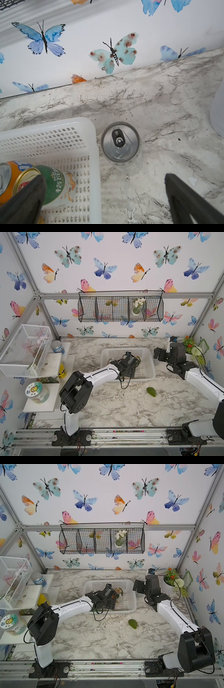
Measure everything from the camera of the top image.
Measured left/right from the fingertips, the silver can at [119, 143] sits 2.3 centimeters right.
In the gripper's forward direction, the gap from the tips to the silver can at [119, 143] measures 7.0 centimeters.
